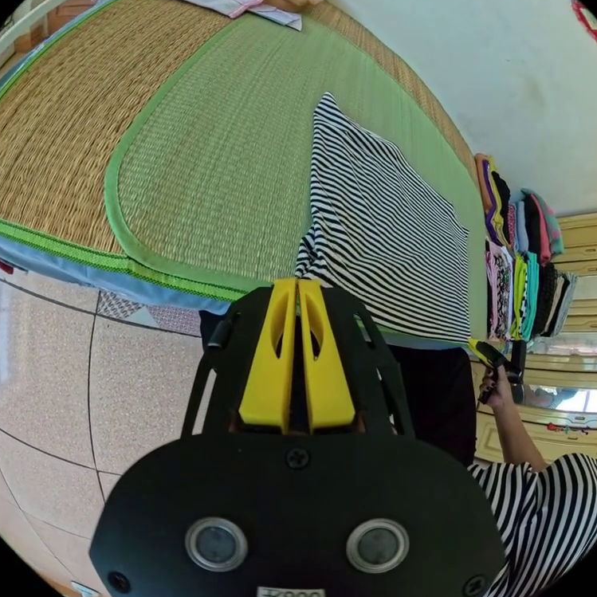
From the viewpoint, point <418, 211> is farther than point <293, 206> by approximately 174 mm.
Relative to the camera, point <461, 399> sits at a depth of 512 mm.
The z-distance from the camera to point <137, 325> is 670 mm.
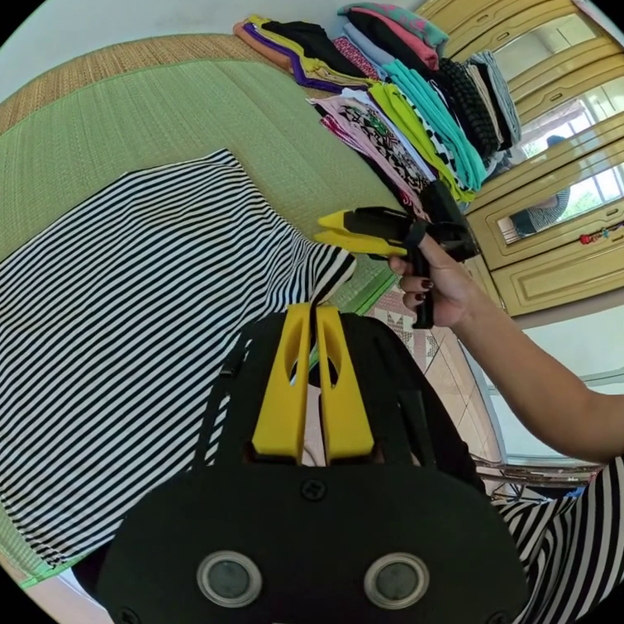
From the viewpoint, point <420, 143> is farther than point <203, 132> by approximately 143 mm.
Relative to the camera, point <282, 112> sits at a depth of 465 mm.
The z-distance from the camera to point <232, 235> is 328 mm.
